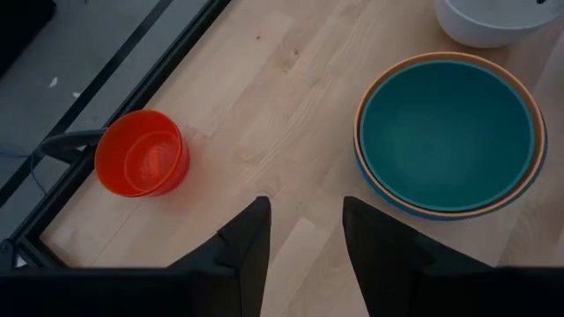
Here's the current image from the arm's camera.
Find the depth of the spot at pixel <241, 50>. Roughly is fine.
about 46cm
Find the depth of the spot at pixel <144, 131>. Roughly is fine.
about 41cm
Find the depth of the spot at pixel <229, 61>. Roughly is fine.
about 45cm
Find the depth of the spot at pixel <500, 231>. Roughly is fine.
about 33cm
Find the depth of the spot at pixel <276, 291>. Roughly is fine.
about 34cm
